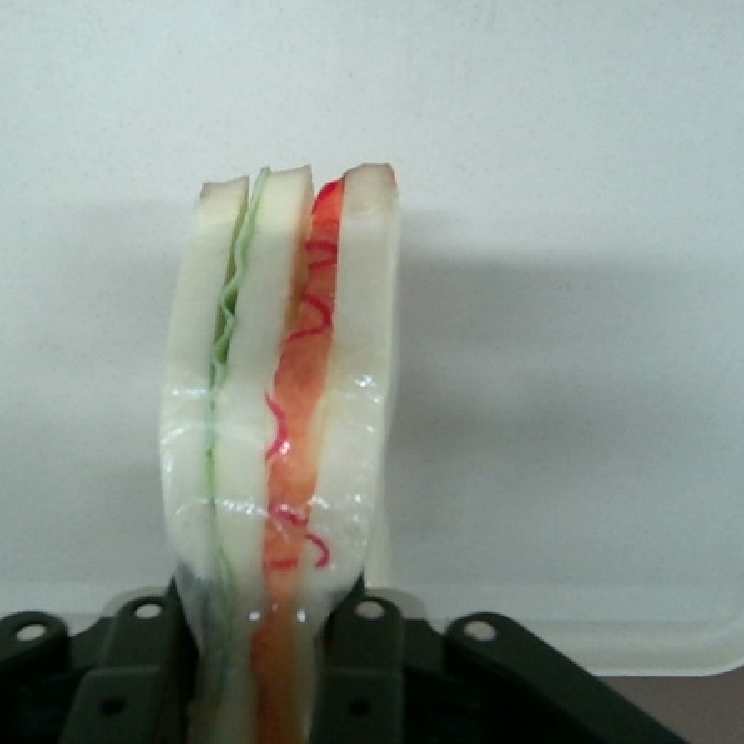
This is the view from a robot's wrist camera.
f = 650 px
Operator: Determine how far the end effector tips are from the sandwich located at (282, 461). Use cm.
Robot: 5.5 centimeters
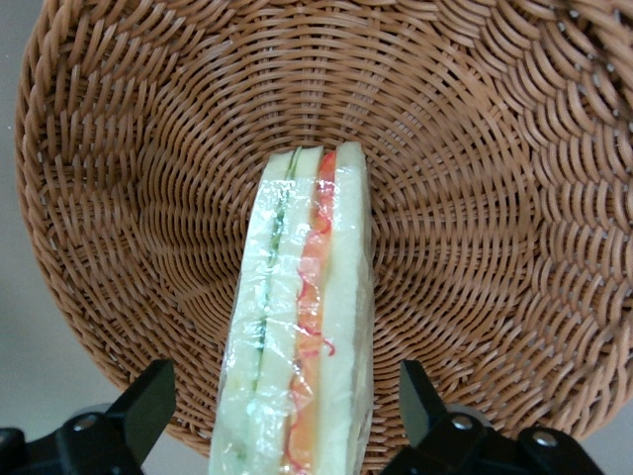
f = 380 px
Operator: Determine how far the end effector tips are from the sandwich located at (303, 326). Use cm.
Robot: 3.3 centimeters
